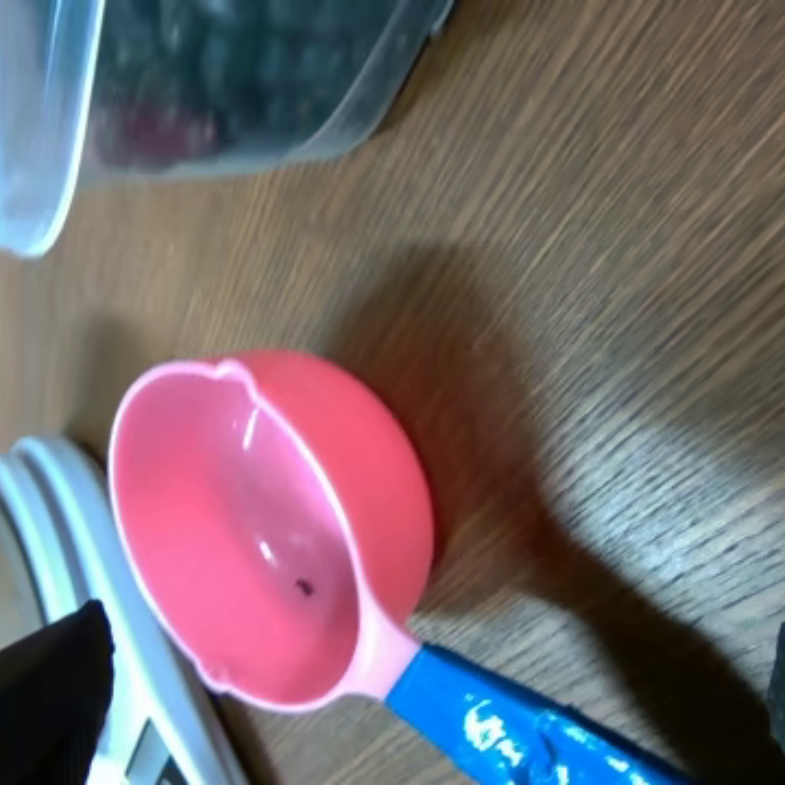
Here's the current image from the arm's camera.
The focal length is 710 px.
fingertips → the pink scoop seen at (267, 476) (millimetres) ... 90
